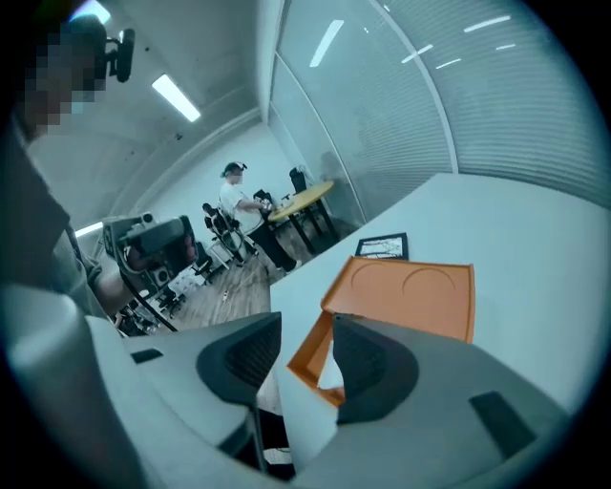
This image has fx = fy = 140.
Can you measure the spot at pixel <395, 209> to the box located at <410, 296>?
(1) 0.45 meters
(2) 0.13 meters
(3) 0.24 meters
1
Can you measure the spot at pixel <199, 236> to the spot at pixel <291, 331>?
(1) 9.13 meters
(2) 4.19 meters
2
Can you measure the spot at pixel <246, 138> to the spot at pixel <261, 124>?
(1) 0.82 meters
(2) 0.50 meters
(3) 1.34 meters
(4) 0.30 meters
2
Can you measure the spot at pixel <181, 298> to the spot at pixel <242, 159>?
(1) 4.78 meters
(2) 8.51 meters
1
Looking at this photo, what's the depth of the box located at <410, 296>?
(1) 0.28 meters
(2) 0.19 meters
2
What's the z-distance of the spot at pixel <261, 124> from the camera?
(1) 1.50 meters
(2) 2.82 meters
2
